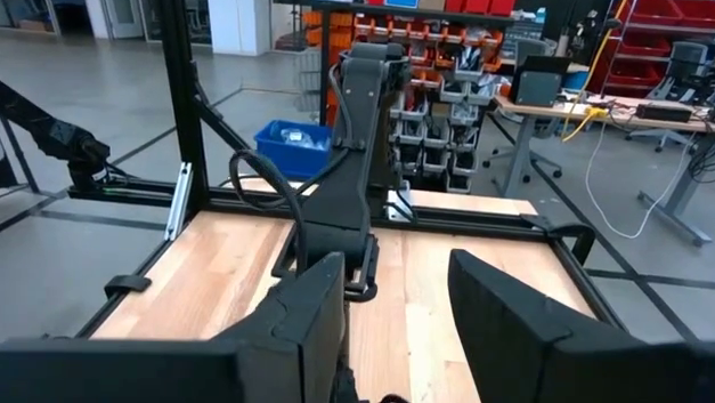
- need distance the surface at column 293, row 34 to the surface at column 149, row 223
- Just about 447 cm.
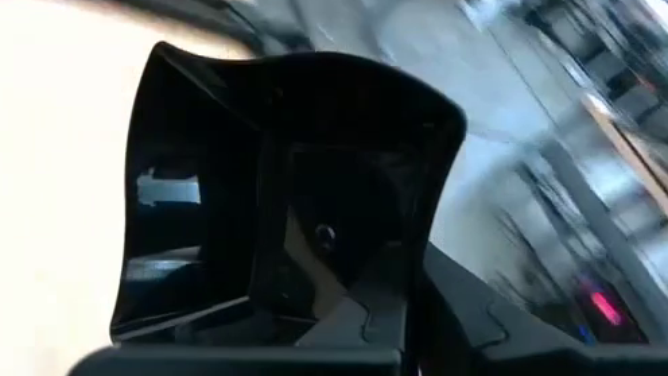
- need distance the surface at column 54, row 23 to the surface at column 543, row 276
- Just about 263 cm.
